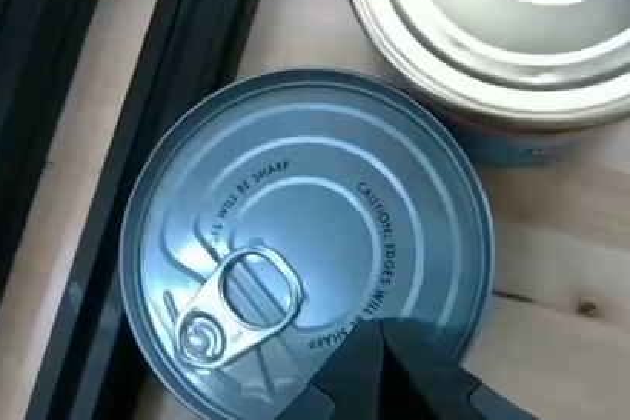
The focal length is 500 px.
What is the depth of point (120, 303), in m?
0.135
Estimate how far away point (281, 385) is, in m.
0.111
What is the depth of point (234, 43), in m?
0.146
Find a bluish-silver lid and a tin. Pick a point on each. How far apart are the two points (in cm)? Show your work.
Bluish-silver lid: pixel (309, 222), depth ≈ 11.2 cm
Tin: pixel (541, 54), depth ≈ 9.8 cm
Offset across the image ≈ 5.7 cm
Depth offset = 11.2 - 9.8 = 1.4 cm
Straight-line distance = √(offset across the image² + depth offset²) = √(5.7² + 1.4²) = 5.9 cm
